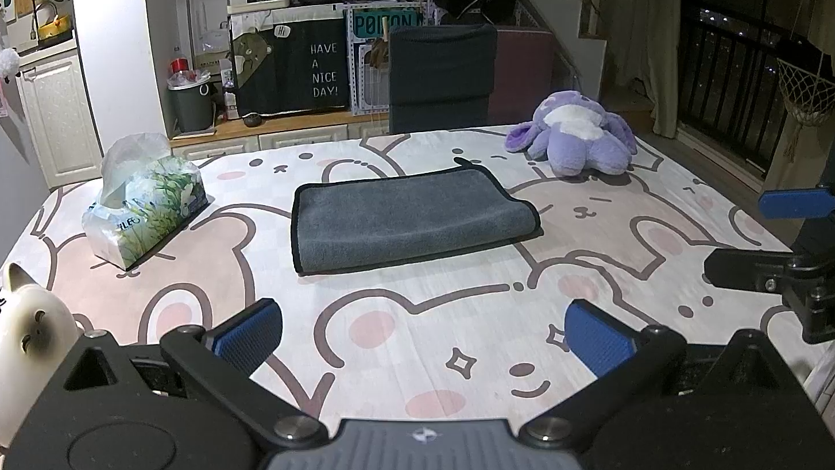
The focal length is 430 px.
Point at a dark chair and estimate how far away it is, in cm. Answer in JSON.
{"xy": [441, 85], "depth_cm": 140.3}
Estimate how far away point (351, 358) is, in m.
0.368
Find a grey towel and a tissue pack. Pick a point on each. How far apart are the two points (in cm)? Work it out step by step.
Grey towel: at (407, 219), depth ~ 53.9 cm
Tissue pack: at (142, 205), depth ~ 45.6 cm
Gap across the image ~ 33.2 cm
Depth gap = 53.9 - 45.6 = 8.3 cm
Straight-line distance = sqrt(gap across the image**2 + depth gap**2) = sqrt(33.2**2 + 8.3**2) = 34.2 cm
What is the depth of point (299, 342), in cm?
37.9
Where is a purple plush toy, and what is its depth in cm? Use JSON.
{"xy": [573, 134], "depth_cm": 66.2}
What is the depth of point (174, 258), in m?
0.471
